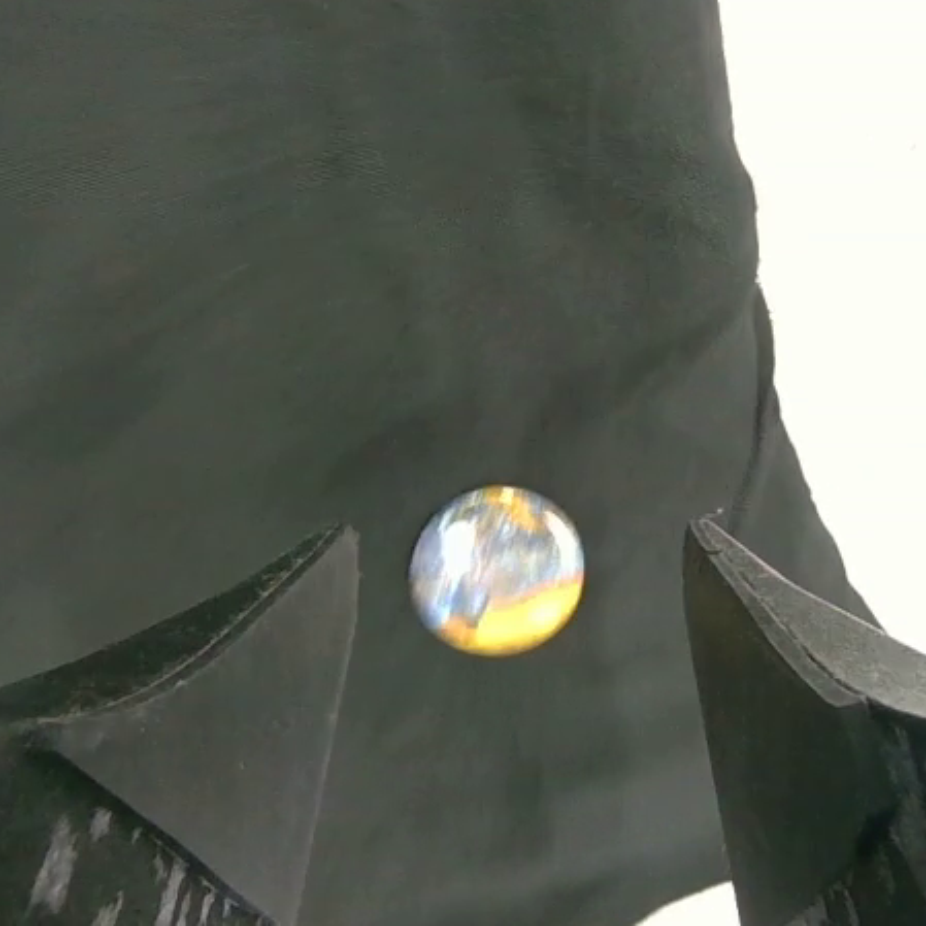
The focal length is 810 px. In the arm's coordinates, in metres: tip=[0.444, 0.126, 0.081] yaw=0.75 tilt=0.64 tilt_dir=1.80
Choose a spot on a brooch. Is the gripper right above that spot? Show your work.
Brooch: at (498, 570)
Spot straight below the gripper: (442, 444)
Offset right in the picture ~ 0.013 m
Offset up in the picture ~ -0.037 m
Picture right, in the arm's axes = (cos(yaw), sin(yaw)) = (cos(0.75), sin(0.75)) = (0.732, 0.682)
Picture up, in the arm's axes = (-sin(yaw), cos(yaw)) = (-0.682, 0.732)
Move = offset right * picture right + offset up * picture up = 0.013 * (0.732, 0.682) + (-0.037) * (-0.682, 0.732) = (0.035, -0.018) m
Goal = tip + move = (0.444, 0.126) + (0.035, -0.018) = (0.479, 0.108) m
Distance to move = sqrt(0.035**2 + (-0.018)**2) = 0.039 m
Lined up (within 0.02 m)? 0.039 >= 0.02, so no
